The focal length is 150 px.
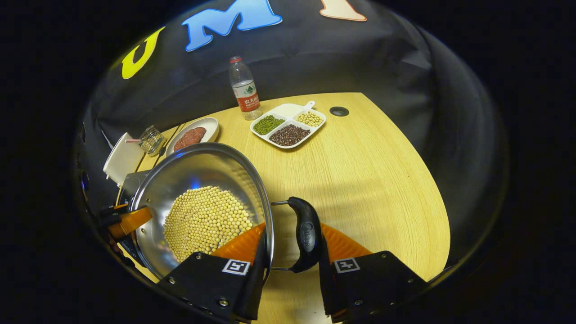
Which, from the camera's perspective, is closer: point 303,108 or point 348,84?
point 303,108

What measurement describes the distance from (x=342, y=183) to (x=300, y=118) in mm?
214

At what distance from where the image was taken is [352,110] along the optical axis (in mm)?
361

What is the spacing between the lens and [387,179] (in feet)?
0.702

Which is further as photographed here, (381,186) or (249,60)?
(249,60)

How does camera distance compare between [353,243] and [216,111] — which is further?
[216,111]

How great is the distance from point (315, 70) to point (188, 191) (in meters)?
0.530

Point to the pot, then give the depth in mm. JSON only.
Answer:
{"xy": [198, 166], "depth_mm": 210}

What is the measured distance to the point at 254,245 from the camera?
9.3 cm

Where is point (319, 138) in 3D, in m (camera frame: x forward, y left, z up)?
(0.306, -0.067, 0.066)

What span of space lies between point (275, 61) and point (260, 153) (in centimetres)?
36.0

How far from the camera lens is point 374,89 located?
0.407m

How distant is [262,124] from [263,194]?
282 millimetres

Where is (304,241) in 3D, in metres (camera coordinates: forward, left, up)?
(0.099, -0.013, -0.068)

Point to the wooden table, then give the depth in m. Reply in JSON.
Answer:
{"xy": [368, 171], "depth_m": 0.234}

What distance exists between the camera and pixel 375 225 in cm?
17.0

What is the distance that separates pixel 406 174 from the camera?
0.687 feet

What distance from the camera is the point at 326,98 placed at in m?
0.432

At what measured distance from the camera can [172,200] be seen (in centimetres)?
20.6
